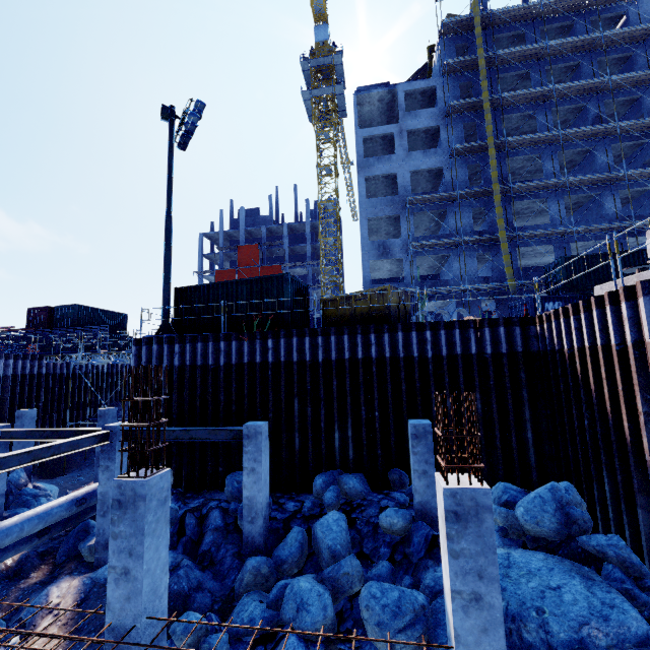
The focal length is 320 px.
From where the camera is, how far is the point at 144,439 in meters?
10.8

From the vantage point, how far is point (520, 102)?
27703 millimetres

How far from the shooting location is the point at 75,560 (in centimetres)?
1088

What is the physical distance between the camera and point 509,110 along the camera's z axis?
2833 cm

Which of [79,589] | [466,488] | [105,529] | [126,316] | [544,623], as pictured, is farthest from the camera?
[126,316]

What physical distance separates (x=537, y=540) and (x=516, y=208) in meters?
29.8

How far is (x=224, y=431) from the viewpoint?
10383 millimetres

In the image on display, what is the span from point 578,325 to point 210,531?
41.0 feet

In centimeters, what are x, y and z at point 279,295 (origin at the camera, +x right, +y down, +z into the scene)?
(-196, -130, 1407)

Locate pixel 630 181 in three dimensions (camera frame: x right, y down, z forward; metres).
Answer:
(24.21, -11.40, 25.78)

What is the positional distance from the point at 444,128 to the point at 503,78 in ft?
25.1

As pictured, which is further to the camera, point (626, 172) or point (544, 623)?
point (626, 172)

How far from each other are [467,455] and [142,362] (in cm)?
1326

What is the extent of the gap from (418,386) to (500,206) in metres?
20.2

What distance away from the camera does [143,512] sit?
4.99m

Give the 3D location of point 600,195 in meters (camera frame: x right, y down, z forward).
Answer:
(22.99, -10.80, 27.09)

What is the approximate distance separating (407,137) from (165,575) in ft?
118

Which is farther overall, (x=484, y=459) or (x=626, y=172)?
(x=626, y=172)

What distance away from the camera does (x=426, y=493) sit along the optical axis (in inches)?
352

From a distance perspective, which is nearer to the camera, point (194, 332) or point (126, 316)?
point (194, 332)

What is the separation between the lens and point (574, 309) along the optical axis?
9.09 m

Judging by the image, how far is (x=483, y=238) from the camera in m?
25.6

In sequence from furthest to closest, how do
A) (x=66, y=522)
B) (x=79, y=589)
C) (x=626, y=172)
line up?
(x=626, y=172), (x=66, y=522), (x=79, y=589)
